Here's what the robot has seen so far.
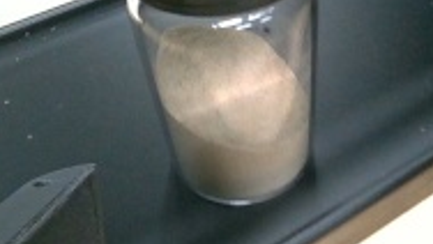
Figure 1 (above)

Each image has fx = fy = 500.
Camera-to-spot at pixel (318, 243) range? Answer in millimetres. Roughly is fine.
184 mm

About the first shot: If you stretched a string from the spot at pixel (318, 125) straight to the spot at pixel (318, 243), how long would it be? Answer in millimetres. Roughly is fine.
60 mm

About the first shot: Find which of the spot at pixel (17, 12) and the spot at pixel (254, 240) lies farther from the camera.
The spot at pixel (17, 12)

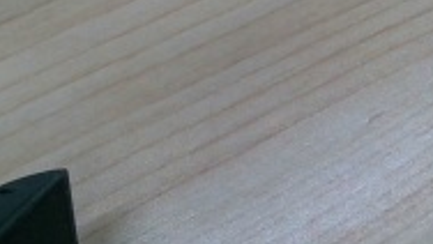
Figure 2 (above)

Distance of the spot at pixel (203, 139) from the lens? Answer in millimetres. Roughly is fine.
134 mm

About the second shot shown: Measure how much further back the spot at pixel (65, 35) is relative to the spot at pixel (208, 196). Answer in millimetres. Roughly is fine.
31 mm

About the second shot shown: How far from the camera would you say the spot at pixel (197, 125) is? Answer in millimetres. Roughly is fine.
136 mm

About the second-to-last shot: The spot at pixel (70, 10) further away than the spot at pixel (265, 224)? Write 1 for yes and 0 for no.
1

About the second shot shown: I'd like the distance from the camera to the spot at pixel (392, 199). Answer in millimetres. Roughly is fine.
120 mm

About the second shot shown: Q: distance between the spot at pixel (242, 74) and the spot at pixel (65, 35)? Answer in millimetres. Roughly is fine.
55 mm

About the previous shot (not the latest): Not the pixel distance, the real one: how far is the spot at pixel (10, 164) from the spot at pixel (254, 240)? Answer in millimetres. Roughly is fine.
115 mm

